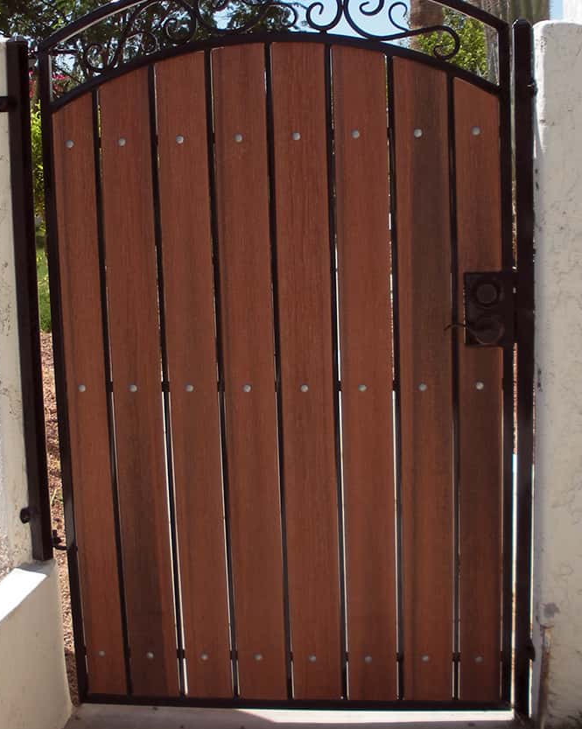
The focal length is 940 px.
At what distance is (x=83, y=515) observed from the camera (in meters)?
2.88

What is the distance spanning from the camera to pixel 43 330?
7133mm

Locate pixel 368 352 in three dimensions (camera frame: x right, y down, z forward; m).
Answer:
(0.22, -0.04, 2.71)

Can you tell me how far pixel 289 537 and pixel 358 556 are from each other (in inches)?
8.3

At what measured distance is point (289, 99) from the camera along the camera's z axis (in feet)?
8.64

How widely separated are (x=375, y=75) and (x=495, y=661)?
175cm

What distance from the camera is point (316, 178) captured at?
8.72 ft

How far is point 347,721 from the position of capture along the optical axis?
2.88 meters

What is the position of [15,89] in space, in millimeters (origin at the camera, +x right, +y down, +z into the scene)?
(-777, -775, 2624)

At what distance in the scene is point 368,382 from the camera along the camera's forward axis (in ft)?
8.91

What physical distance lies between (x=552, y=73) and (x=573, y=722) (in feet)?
5.89

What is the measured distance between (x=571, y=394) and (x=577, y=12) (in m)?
3.03

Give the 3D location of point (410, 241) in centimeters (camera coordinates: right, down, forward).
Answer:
(34, -35, 266)

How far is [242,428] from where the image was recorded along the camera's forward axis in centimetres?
277

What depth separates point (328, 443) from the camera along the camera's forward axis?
2.76 meters

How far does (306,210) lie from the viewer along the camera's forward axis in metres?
2.67

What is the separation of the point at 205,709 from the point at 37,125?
7234 mm

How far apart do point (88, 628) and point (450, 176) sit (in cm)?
176
